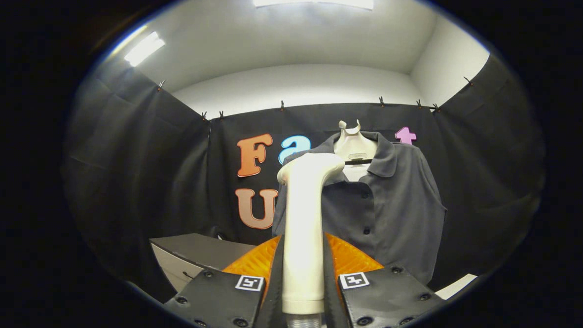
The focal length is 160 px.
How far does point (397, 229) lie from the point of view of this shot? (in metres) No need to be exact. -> 0.27 metres
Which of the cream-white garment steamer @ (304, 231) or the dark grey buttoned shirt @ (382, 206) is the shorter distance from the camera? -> The cream-white garment steamer
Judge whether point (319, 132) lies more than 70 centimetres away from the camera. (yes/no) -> Yes
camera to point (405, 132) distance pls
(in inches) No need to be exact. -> 35 inches
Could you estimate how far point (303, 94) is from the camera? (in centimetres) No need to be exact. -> 138 centimetres
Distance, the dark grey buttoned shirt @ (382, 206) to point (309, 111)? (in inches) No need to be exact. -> 39 inches
